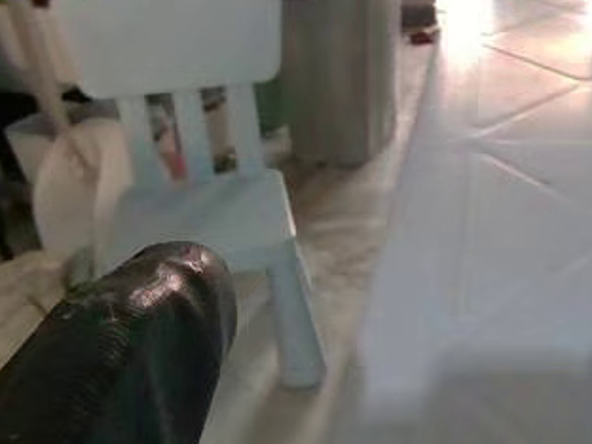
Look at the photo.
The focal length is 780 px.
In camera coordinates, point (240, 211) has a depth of 1177 millimeters.
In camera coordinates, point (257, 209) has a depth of 1176 millimeters.
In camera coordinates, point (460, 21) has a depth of 564 millimeters.
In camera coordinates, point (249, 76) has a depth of 1236 millimeters.
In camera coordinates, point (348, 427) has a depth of 208 millimeters.
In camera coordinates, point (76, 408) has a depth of 68 millimeters.
